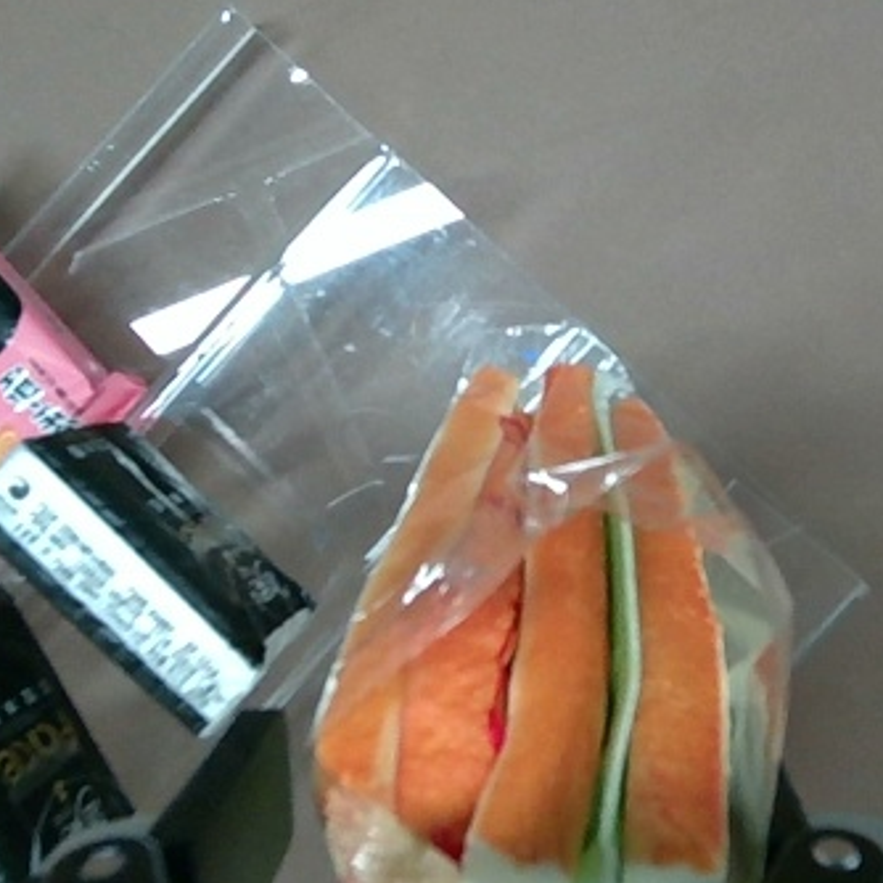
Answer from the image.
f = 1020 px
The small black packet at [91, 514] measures 4.4 centimetres across.
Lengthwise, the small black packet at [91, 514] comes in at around 7.2 centimetres.
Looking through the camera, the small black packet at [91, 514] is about 22.2 centimetres away.
